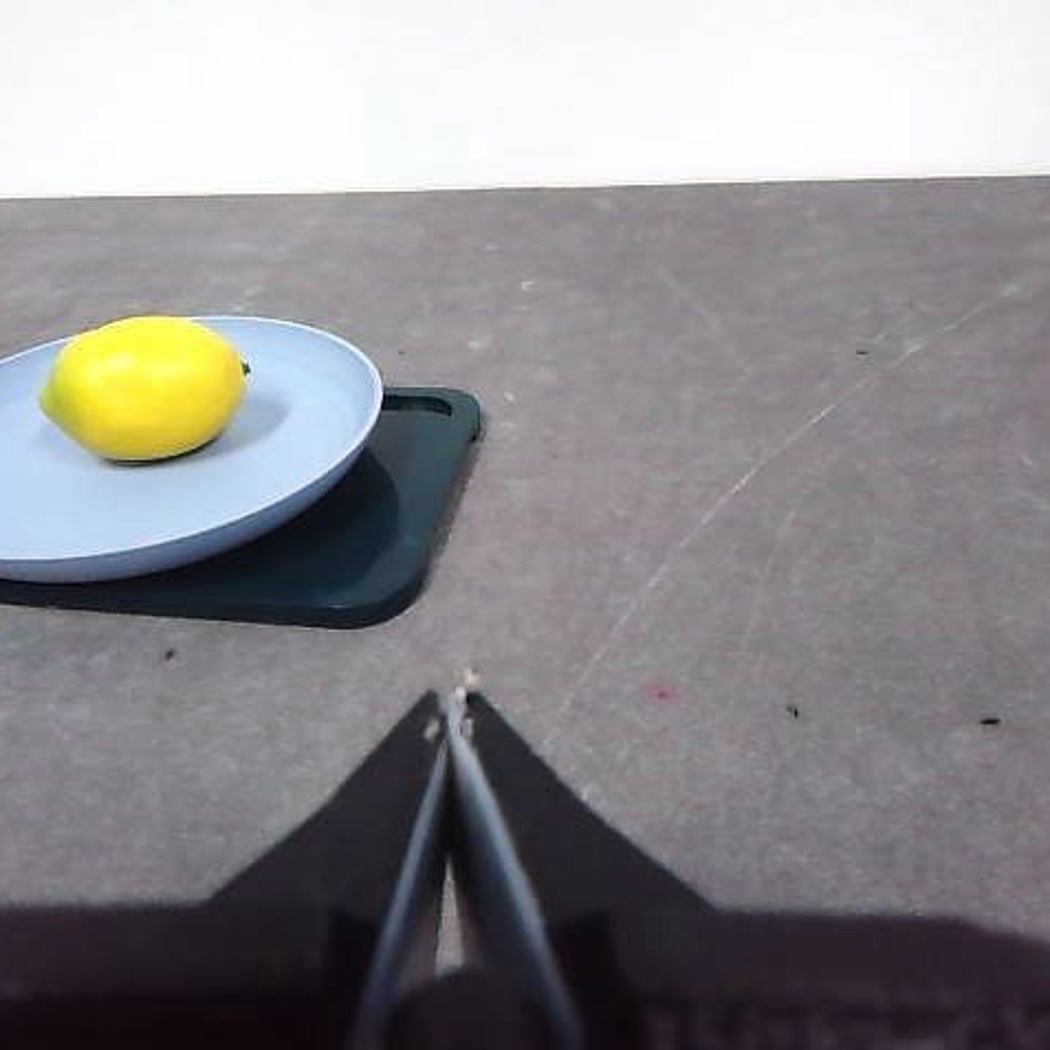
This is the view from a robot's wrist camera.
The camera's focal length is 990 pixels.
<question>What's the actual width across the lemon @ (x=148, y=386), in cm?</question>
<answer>About 7.7 centimeters</answer>
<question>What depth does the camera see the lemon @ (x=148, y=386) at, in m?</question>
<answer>About 0.382 meters</answer>
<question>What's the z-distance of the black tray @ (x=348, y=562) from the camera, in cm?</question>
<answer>About 35.1 centimeters</answer>
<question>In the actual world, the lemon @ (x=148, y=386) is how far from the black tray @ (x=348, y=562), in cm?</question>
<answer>About 10.9 centimeters</answer>
